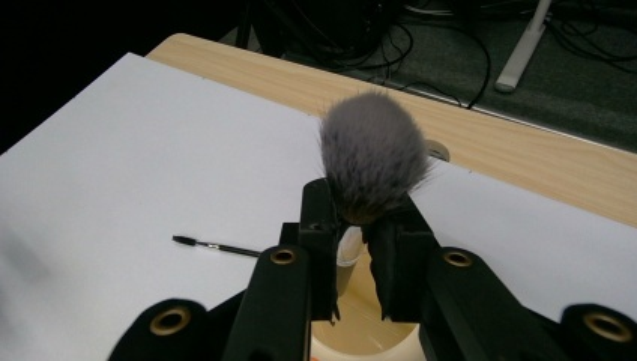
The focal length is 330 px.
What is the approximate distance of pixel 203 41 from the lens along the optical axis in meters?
0.60

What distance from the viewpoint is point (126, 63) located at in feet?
1.86

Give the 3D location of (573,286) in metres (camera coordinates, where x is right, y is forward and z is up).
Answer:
(0.197, 0.250, -0.082)

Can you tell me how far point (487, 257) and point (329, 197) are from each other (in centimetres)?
23.9

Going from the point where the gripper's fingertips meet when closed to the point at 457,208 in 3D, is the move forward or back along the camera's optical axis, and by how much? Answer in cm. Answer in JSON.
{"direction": "forward", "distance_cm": 19.1}

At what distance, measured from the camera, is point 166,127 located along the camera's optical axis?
17.88 inches

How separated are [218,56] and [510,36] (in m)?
1.34

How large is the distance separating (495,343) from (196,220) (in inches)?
13.74

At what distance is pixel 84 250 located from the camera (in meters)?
0.37

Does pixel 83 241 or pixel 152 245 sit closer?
pixel 152 245

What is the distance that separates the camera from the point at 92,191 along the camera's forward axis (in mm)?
416

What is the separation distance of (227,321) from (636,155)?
42.1 centimetres

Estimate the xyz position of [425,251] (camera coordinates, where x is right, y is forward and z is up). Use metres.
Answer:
(0.025, 0.074, -0.016)

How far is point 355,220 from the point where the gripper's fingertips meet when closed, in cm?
2.6

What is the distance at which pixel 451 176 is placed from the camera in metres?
0.32

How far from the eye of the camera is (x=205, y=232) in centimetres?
34.6

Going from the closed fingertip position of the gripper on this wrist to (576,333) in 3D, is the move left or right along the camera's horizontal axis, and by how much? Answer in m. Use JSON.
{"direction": "right", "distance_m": 0.034}

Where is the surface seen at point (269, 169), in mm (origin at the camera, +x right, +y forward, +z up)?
(-55, 375, 13)

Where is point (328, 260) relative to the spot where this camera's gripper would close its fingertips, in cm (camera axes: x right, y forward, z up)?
(-0.6, -3.5, -1.2)

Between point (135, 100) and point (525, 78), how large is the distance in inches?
52.13

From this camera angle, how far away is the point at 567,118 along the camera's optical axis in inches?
43.71

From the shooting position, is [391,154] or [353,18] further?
[353,18]

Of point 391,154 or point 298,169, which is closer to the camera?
point 391,154

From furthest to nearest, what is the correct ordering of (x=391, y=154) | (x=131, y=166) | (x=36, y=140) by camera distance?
(x=36, y=140), (x=131, y=166), (x=391, y=154)

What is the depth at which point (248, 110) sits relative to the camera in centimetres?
43.8

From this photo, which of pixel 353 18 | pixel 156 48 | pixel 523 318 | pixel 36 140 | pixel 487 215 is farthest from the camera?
pixel 353 18

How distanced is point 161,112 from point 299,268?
0.48 meters
